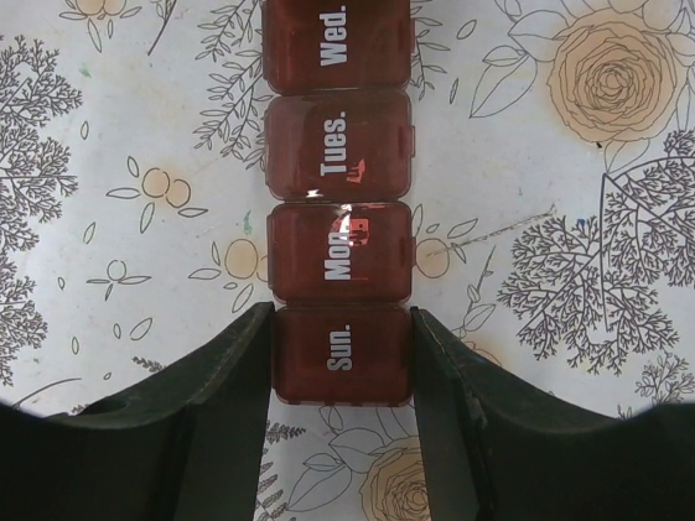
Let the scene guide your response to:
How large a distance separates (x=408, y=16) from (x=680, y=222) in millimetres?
105

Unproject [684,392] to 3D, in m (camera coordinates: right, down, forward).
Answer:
(0.109, 0.043, 0.155)

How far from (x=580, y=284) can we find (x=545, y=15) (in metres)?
0.084

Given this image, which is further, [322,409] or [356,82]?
[322,409]

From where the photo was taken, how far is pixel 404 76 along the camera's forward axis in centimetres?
12.8

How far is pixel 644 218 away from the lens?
0.495ft

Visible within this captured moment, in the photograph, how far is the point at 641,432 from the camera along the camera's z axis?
0.037 meters

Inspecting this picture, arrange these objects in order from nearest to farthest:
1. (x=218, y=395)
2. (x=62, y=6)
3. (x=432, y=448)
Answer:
(x=218, y=395), (x=432, y=448), (x=62, y=6)

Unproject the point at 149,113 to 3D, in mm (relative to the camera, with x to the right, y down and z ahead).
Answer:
(-63, -47, 153)

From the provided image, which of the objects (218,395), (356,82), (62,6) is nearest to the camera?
(218,395)

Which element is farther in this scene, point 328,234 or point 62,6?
point 62,6

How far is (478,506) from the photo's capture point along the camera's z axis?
69 millimetres

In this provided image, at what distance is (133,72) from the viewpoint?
0.499ft

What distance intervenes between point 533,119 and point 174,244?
0.393 feet

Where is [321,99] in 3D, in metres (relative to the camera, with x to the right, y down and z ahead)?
(-0.007, -0.043, 0.129)

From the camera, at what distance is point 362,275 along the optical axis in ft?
0.428

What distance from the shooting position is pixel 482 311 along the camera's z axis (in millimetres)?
155

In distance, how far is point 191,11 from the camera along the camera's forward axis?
150 mm

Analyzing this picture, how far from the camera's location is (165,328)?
15.9 centimetres

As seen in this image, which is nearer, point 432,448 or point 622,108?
point 432,448

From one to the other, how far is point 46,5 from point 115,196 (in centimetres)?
6.3

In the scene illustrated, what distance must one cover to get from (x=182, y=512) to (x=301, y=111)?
0.098m

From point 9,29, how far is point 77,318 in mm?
95
